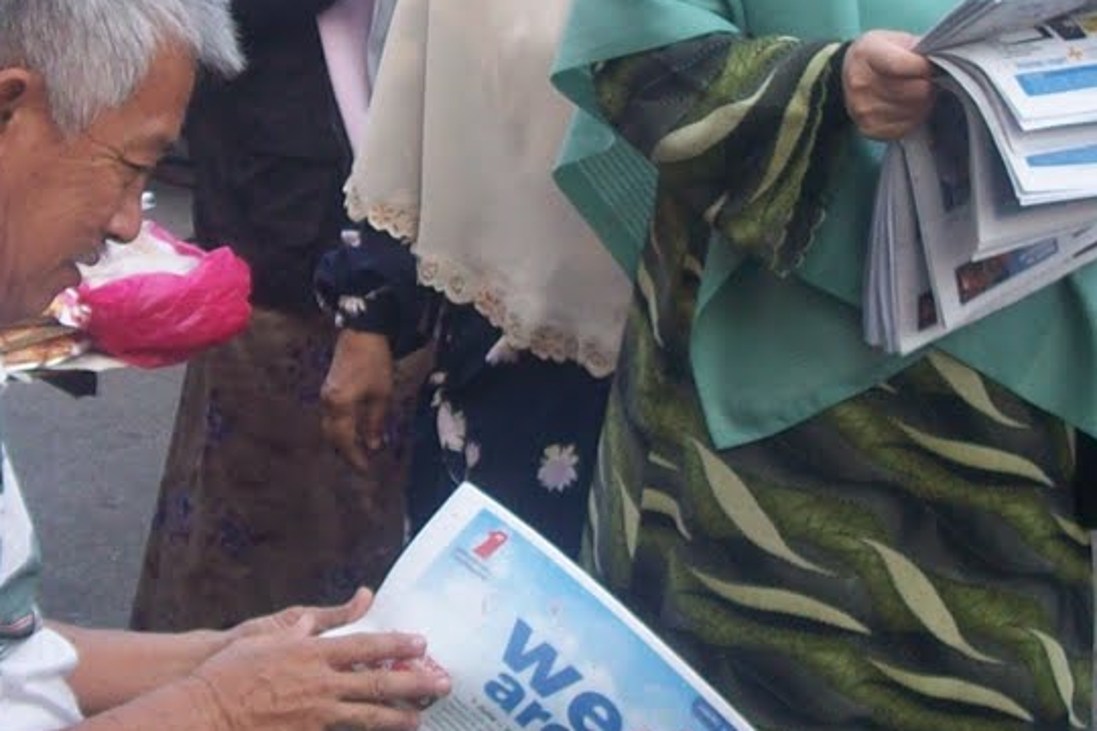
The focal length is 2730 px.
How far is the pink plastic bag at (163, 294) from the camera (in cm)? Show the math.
Edges: (114, 361), (228, 247)
True size ≈ 18.9 cm
Apparent size = √((228 - 114)² + (361 - 247)²) = 161 px
Distance from the camera = focal length · true size / apparent size = 2730 · 18.9 / 161 = 320.5 cm
